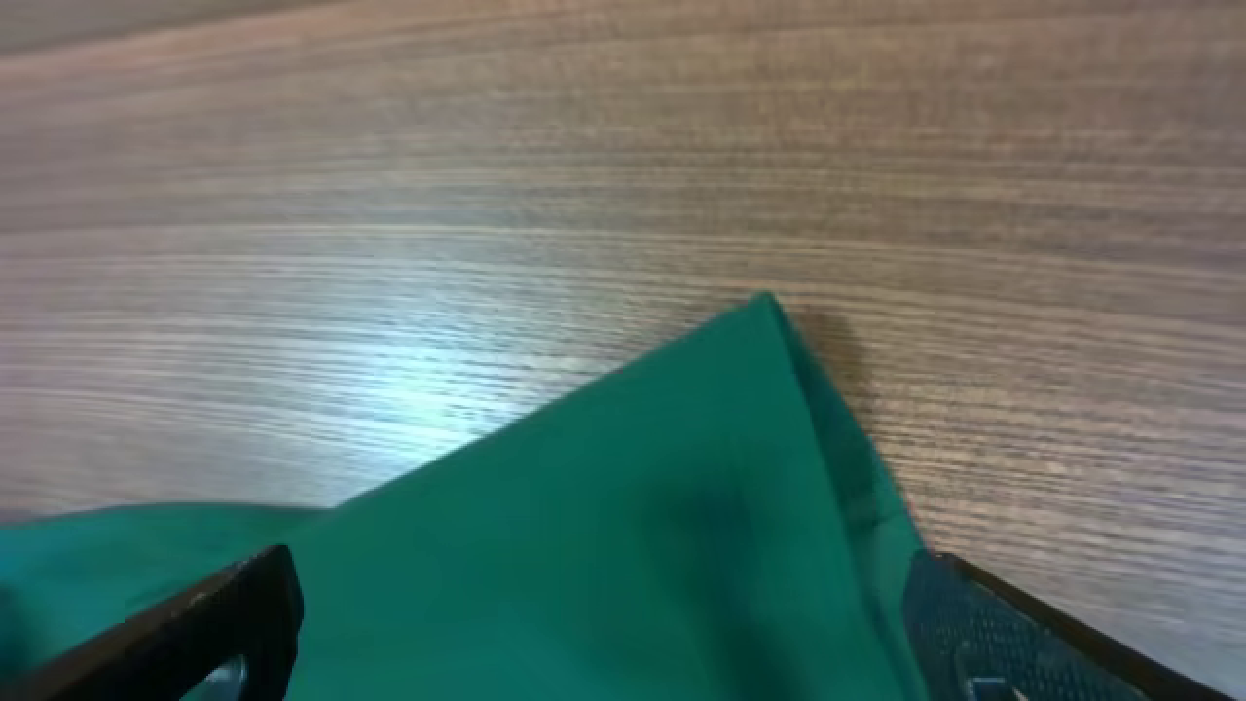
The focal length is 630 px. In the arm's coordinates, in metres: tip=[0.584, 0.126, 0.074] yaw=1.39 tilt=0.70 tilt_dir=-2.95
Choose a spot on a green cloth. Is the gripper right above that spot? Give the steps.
Green cloth: pixel (651, 548)
Spot straight below the gripper: (701, 540)
Offset right in the image ≈ -0.014 m
Offset up in the image ≈ -0.003 m
Image right, in the arm's axes = (cos(yaw), sin(yaw)) = (cos(1.39), sin(1.39)) = (0.180, 0.984)
Image up, in the arm's axes = (-sin(yaw), cos(yaw)) = (-0.984, 0.180)
Move = offset right × image right + offset up × image up = -0.014 × (0.180, 0.984) + (-0.003) × (-0.984, 0.180) = (0.000, -0.014) m
Target = tip + move = (0.584, 0.126) + (0.000, -0.014) = (0.584, 0.112) m
Length of the move = √(0.000² + (-0.014)²) = 0.014 m
Lined up (within 0.02 m)? 0.014 < 0.02, so yes
